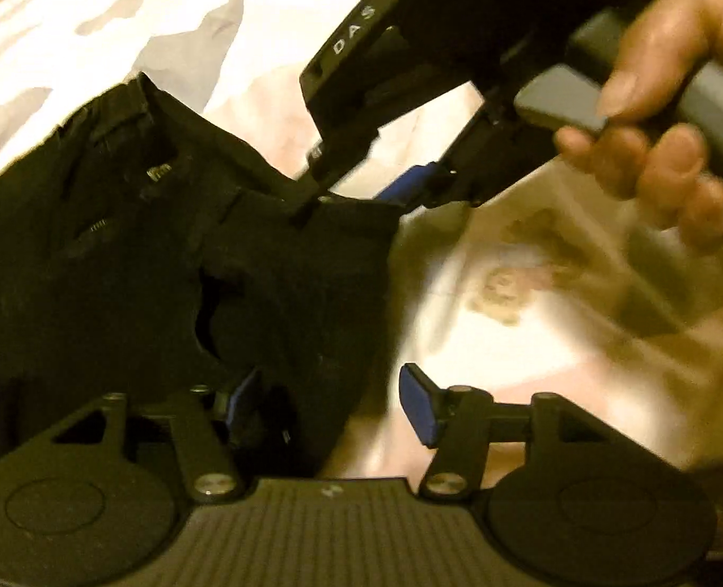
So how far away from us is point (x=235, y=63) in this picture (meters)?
0.270m
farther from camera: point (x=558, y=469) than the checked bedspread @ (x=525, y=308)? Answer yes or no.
no
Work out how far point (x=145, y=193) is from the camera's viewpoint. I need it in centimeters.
20.8cm
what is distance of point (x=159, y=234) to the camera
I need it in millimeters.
198mm
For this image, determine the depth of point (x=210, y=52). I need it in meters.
0.284m
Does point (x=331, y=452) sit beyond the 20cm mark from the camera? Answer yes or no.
no
